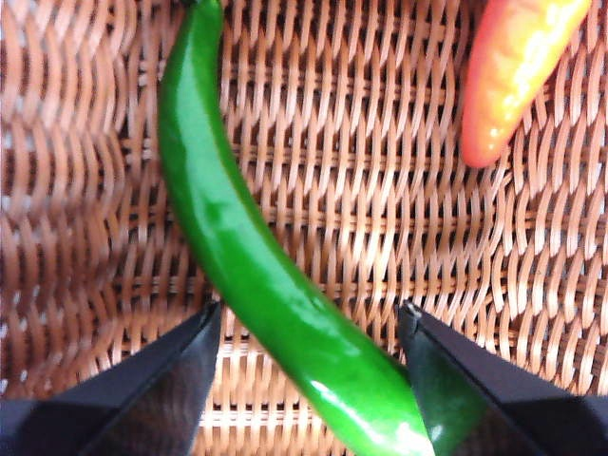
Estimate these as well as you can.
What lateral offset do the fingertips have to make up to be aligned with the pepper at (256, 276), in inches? Left by 0.6 in
